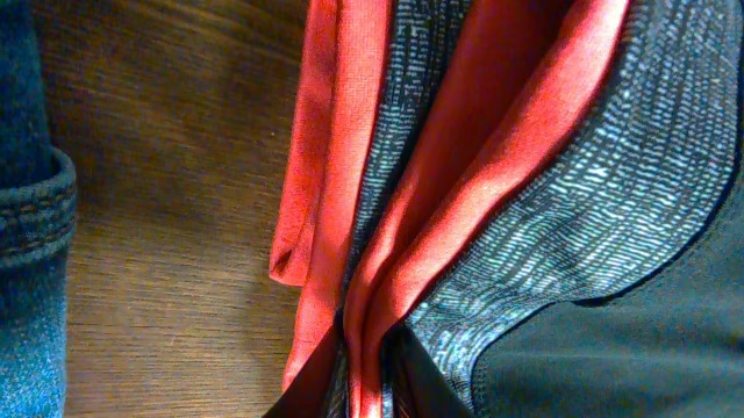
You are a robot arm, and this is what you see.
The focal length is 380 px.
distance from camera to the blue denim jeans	2.4 in.
